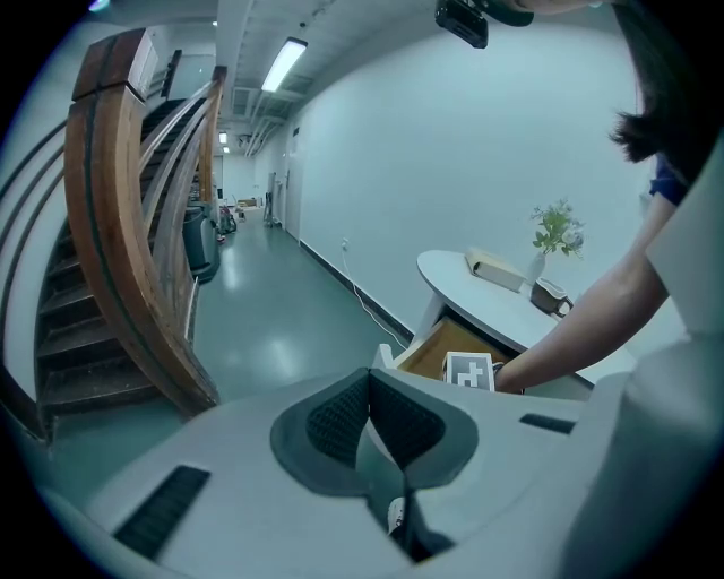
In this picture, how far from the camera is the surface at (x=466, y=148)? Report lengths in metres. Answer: 0.634 m
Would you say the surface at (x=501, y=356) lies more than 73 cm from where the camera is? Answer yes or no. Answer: No
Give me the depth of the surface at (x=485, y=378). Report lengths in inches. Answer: 7.4 in
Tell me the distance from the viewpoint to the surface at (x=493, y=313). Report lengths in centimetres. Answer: 28.0 cm
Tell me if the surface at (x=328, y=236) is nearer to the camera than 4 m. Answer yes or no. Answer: Yes
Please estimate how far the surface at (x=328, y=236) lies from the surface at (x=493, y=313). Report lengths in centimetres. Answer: 176.0 cm
